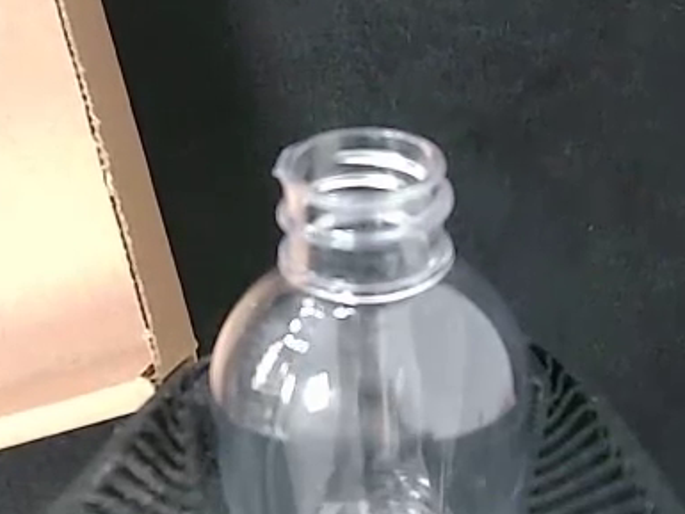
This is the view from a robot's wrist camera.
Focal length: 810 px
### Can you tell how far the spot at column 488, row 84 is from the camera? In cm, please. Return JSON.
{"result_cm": 21.6}

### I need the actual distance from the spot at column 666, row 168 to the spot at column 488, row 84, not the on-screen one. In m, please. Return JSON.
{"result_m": 0.054}

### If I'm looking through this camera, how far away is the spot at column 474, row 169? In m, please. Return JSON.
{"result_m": 0.217}

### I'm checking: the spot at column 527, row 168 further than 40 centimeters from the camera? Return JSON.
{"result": false}

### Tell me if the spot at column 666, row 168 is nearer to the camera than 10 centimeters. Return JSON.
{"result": false}

